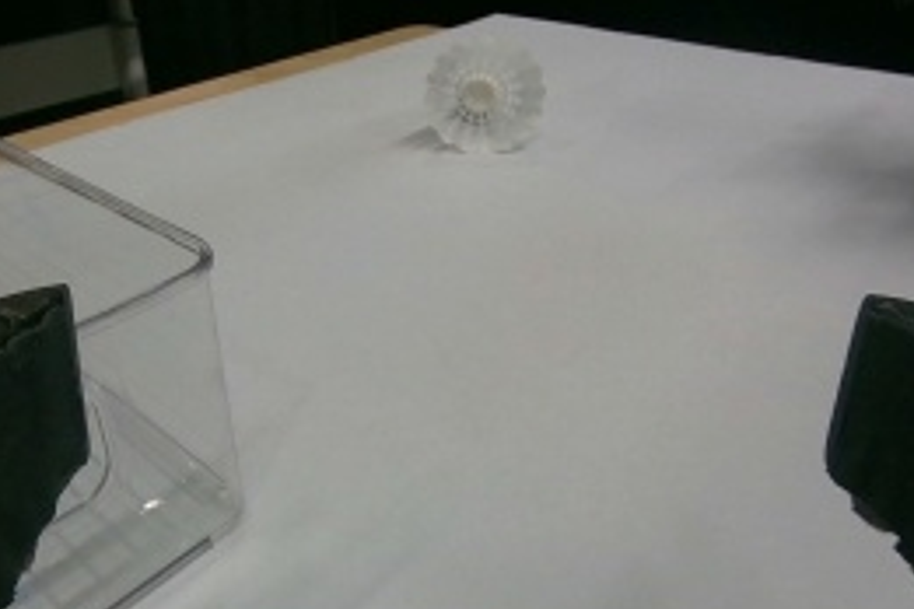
Tell me the width of the translucent white plastic shuttlecock in the real world. Reply in plain English.
Answer: Measured across, the translucent white plastic shuttlecock comes to 6.4cm.
Depth to the translucent white plastic shuttlecock, please. Reply in plain English.
Answer: Looking through the camera, the translucent white plastic shuttlecock is about 41.8cm away.
